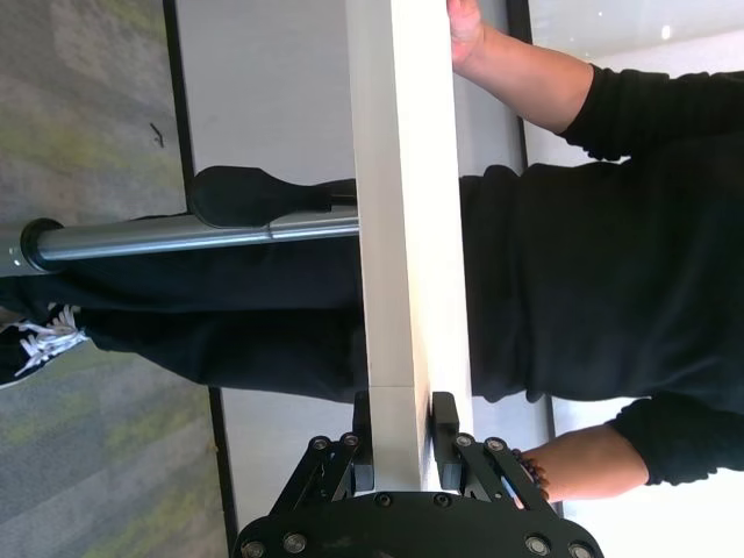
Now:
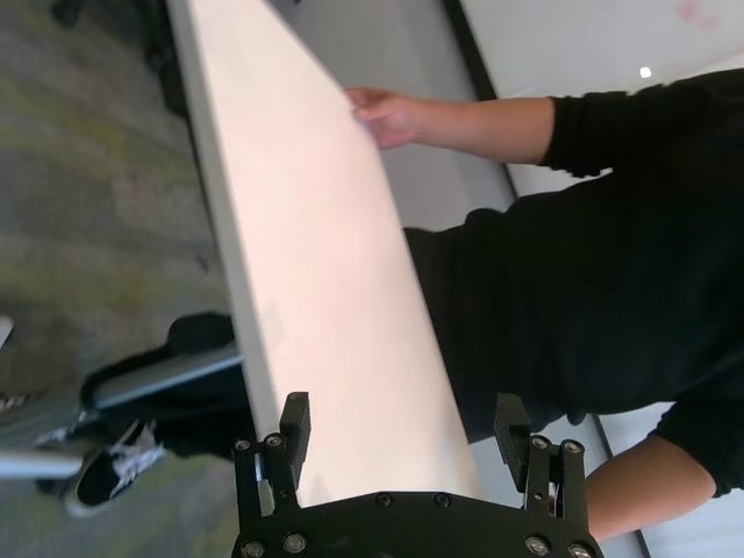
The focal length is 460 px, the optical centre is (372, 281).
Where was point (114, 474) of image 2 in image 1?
[23, 353]
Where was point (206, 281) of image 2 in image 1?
[159, 157]
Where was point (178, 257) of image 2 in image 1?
[129, 121]
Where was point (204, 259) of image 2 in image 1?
[159, 131]
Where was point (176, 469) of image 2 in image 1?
[98, 356]
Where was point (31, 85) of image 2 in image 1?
out of view
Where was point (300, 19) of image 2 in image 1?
out of view
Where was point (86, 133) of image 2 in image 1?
out of view
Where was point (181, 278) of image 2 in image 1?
[130, 146]
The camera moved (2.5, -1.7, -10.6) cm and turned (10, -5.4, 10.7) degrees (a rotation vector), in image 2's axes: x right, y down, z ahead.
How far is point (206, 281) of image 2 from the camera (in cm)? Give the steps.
In image 1: (159, 157)
Lens distortion: small
With the camera's turn undone = (159, 157) rotated by (-10, 5.4, -10.7) degrees = (203, 278)
Parallax in x = 203 - 206 = -3 px, too small to triangulate
Depth ≈ 151.4 cm
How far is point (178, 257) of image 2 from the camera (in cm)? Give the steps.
In image 1: (129, 121)
Lens distortion: small
With the camera's turn undone = (129, 121) rotated by (-10, 5.4, -10.7) degrees = (173, 251)
Parallax in y = 251 - 257 = -6 px, too small to triangulate
Depth ≈ 142.8 cm
